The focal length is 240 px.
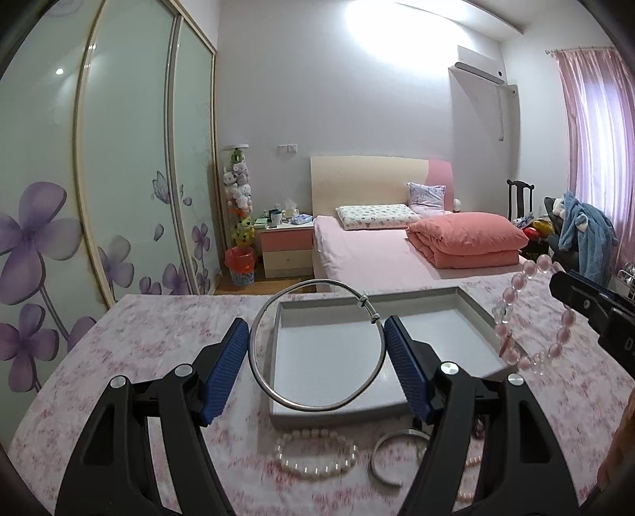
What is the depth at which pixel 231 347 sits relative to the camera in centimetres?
9.3

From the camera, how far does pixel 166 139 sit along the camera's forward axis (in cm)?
116.1

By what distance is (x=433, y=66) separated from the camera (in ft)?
5.893

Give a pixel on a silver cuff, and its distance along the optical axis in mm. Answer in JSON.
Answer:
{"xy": [393, 449], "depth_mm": 176}

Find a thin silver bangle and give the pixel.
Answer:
(262, 375)

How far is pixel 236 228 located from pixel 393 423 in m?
2.094

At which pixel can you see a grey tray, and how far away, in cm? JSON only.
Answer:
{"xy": [338, 414], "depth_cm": 19.4}

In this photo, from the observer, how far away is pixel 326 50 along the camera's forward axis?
67.92 inches

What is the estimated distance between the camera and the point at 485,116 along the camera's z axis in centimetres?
201.2

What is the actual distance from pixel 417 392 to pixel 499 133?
11.092 ft

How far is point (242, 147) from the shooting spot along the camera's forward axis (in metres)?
1.908

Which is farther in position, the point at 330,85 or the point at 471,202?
the point at 471,202

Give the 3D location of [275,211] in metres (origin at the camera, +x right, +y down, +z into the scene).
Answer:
(-0.366, -0.413, 2.142)

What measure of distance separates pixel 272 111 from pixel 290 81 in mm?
351

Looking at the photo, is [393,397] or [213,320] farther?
[213,320]

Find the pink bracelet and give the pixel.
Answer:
(513, 293)

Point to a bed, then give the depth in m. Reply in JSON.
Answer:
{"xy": [377, 254], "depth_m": 1.436}

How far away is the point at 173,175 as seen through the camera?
4.136 ft

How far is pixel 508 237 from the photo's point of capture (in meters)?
1.118

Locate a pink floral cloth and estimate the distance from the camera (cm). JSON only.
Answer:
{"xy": [159, 357], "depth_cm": 28.9}

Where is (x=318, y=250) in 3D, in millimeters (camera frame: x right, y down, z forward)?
(13, -54, 1708)

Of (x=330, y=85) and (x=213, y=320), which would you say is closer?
(x=213, y=320)

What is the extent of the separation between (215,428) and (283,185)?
2186mm
